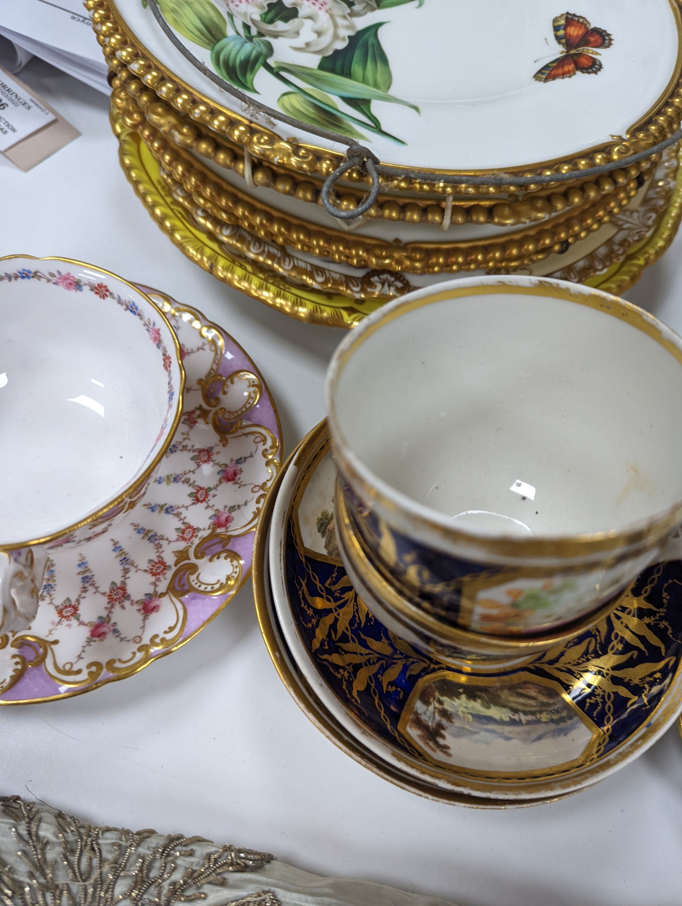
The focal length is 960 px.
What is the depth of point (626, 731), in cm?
29.2
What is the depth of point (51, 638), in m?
0.34
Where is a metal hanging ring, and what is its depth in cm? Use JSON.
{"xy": [340, 174], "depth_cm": 30.1}
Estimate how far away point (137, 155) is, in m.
0.40
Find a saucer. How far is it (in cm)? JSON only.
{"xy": [318, 706], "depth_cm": 29.1}
